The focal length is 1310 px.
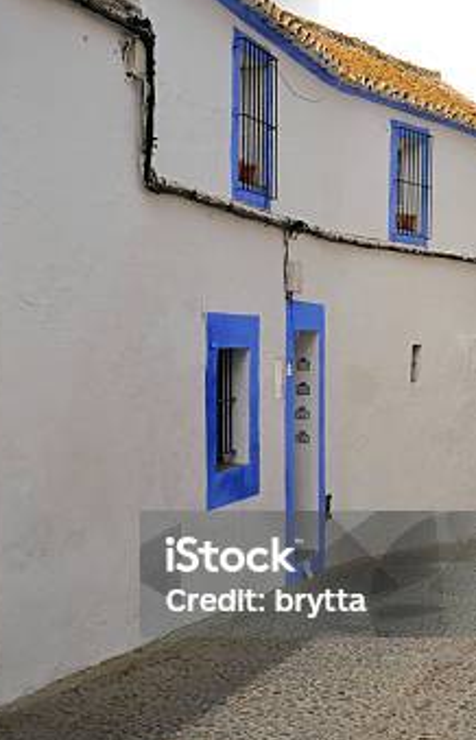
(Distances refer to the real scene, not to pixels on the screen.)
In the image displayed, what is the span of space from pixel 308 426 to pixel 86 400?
13.0 feet

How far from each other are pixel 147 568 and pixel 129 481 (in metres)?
0.61

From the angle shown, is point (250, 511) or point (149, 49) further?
point (250, 511)

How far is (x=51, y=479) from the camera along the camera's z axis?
6.94m

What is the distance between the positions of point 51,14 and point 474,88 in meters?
10.6

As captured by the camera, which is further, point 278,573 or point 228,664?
point 278,573

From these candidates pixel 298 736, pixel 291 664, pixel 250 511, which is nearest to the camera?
pixel 298 736

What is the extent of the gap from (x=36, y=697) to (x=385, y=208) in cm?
700

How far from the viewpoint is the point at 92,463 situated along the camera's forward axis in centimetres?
738

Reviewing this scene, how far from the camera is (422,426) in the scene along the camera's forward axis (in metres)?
12.9

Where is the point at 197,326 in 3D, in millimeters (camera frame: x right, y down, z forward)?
(-271, -294, 8799)

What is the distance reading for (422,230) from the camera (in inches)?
517

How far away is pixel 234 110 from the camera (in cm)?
944

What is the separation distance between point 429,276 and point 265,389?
3.72 m

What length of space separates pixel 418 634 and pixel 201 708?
2.34 metres

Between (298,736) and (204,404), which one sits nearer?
(298,736)

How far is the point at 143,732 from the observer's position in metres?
6.08

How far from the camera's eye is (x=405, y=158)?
12.9 metres

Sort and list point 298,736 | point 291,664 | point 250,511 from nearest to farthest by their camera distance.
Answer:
1. point 298,736
2. point 291,664
3. point 250,511

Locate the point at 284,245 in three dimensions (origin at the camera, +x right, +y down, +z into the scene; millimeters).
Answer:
(369, -979, 10280)

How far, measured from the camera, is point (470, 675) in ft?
23.9

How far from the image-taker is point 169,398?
8.35 metres

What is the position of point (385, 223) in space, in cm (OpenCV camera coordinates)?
(140, -139, 1241)
